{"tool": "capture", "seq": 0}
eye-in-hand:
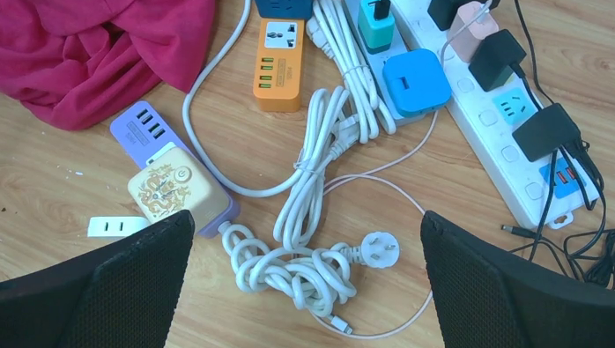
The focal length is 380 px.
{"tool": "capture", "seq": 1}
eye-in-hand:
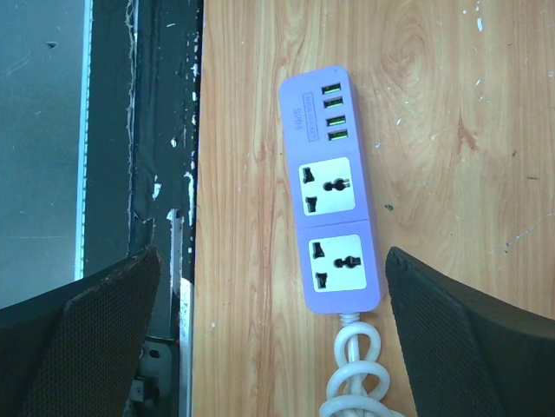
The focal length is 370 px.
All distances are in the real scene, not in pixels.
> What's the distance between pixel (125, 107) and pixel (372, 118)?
Around 22.1 centimeters.
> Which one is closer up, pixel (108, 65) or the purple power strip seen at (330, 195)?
The nearer one is the purple power strip seen at (330, 195).
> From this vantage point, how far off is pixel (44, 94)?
Somewhere near 38.0 centimeters.
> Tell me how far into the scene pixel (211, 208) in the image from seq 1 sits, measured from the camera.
Around 30.6 centimeters.
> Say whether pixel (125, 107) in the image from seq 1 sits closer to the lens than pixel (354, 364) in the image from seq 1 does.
no
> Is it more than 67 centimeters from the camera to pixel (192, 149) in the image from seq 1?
no
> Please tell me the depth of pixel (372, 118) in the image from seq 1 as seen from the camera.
26.1 centimeters, roughly.
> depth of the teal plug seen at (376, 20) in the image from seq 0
Close to 36.6 centimeters.
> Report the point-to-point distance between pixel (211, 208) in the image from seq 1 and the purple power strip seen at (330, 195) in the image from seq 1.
About 11.1 centimeters apart.
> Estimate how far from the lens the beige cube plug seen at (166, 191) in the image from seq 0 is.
That's 31.2 centimeters.
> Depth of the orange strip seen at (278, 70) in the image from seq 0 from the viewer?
Roughly 40.4 centimeters from the viewpoint.
